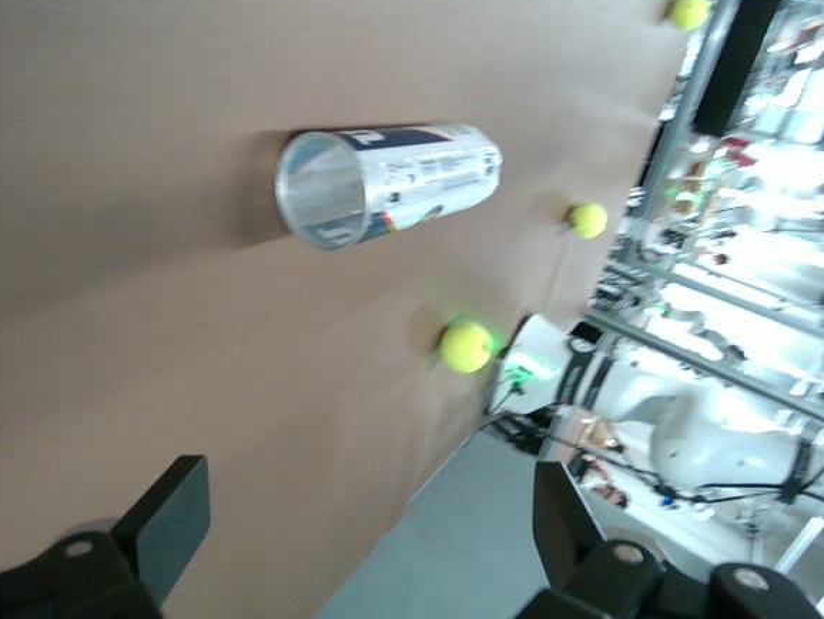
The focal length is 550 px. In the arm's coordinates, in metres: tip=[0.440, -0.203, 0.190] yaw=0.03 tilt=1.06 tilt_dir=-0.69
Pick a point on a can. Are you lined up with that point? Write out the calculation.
Can: at (352, 187)
Where the gripper would land if it went straight down: (39, 261)
Error right in the image ≈ 0.165 m
Error up in the image ≈ -0.025 m, after correcting for the viewing angle (in raw pixels, the point is above the landing spot)
Image right, in the arm's axes = (cos(yaw), sin(yaw)) = (cos(0.03), sin(0.03)) = (1.000, 0.030)
Image up, in the arm's axes = (-sin(yaw), cos(yaw)) = (-0.030, 1.000)
Move = error right × image right + error up × image up = 0.165 × (1.000, 0.030) + (-0.025) × (-0.030, 1.000) = (0.166, -0.020) m
New position = tip + move = (0.440, -0.203) + (0.166, -0.020) = (0.606, -0.223) m
Length of the move = √(0.166² + (-0.020)²) = 0.167 m
Lined up (within 0.02 m)? 0.167 ≥ 0.02, so no
